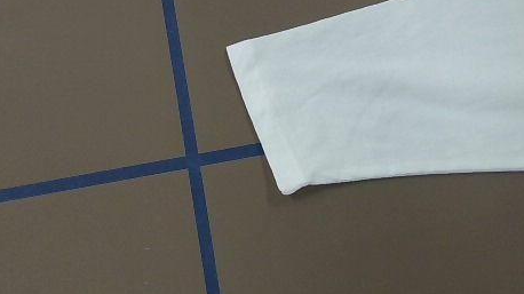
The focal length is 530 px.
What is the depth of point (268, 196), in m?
0.418
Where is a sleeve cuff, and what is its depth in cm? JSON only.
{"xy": [266, 108], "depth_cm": 43.0}
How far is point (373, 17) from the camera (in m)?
0.444
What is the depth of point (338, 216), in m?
0.414
